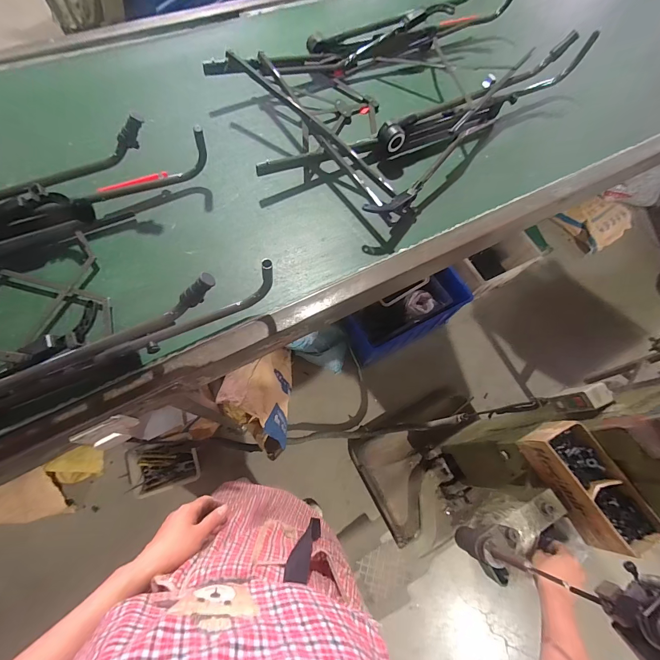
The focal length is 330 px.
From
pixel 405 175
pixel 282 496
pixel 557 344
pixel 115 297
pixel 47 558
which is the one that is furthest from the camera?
pixel 557 344

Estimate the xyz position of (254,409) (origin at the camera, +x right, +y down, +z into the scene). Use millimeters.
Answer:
(-236, 248, 1027)

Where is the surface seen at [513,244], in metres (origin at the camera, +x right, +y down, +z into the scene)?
(0.845, -0.391, 1.514)

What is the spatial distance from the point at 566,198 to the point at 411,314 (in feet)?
2.188

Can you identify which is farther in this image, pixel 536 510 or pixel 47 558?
pixel 47 558

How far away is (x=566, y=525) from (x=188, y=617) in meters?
0.693

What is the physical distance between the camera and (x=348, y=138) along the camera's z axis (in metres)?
0.916

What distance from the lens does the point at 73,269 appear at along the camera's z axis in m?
0.710

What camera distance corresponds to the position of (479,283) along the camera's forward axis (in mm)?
1446

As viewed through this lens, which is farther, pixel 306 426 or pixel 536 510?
pixel 306 426

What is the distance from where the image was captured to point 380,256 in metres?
0.748

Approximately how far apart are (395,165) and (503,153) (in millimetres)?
332

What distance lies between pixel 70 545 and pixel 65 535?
0.136ft

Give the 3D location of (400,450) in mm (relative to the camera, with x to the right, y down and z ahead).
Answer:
(273, 468, 1282)

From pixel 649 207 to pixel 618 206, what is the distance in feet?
0.894

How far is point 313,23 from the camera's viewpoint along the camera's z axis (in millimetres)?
1043

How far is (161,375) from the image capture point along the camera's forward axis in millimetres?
623

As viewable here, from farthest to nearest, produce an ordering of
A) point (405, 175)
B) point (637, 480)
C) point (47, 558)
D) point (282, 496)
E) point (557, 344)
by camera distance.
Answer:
point (557, 344)
point (47, 558)
point (405, 175)
point (282, 496)
point (637, 480)

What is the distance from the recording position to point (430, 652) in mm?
1176

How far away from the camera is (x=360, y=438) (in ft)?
4.339

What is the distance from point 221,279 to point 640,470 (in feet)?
2.679

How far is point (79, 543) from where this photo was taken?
3.945 ft

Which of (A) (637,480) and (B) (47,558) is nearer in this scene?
(A) (637,480)
